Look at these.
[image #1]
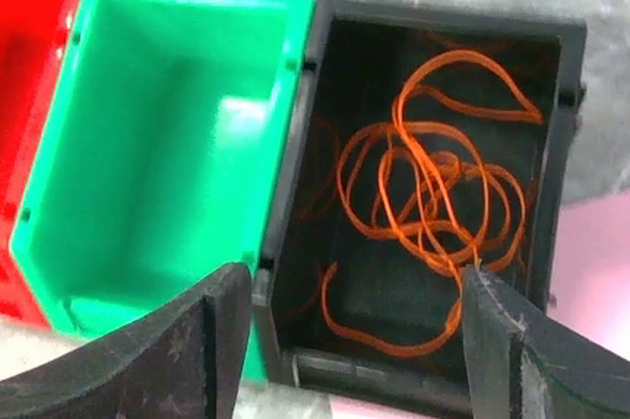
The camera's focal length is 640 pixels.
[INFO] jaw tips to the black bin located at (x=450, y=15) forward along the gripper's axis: 15.7 cm
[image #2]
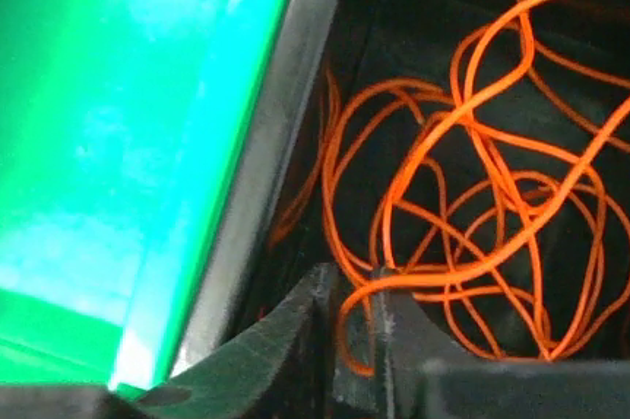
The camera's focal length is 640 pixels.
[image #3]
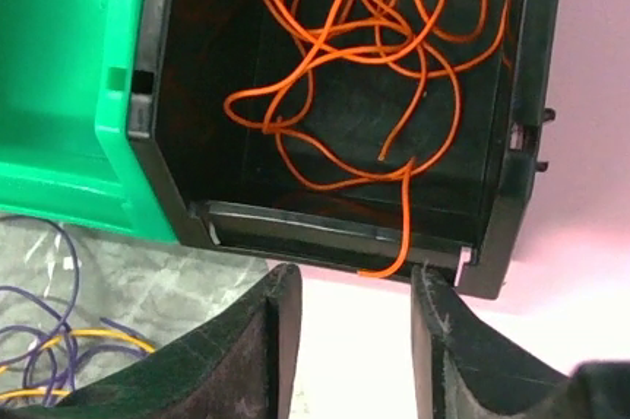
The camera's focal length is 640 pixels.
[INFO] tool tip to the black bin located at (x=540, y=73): 7.7 cm
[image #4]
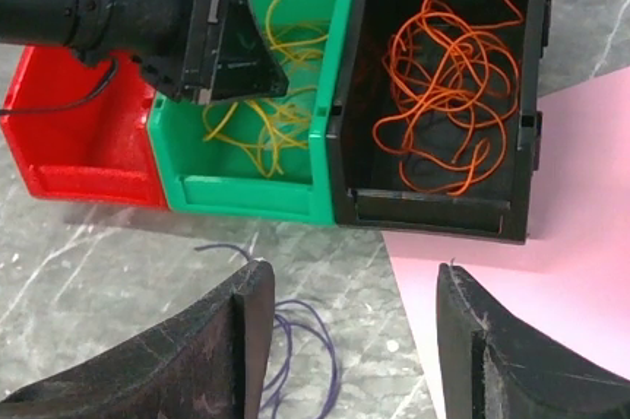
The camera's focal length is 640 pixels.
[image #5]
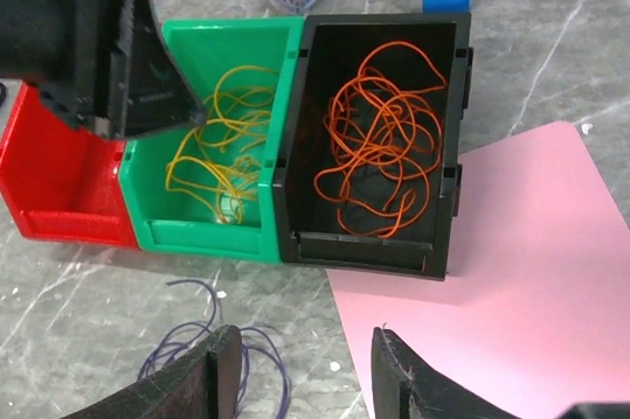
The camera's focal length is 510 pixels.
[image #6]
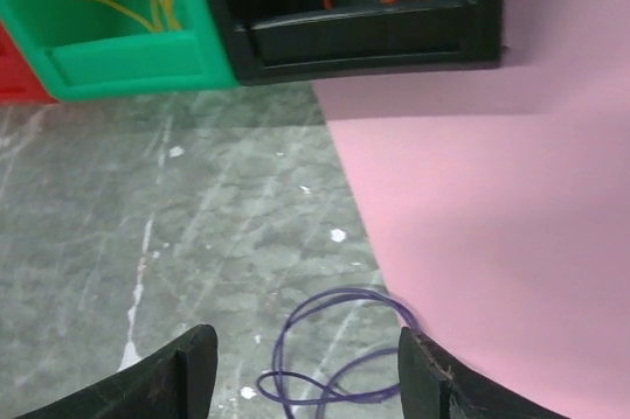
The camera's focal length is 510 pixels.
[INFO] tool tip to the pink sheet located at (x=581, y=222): 13.4 cm
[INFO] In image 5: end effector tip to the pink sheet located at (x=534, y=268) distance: 27.2 cm
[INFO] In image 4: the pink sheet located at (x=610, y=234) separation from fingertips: 29.3 cm
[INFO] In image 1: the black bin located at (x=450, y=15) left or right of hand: Right
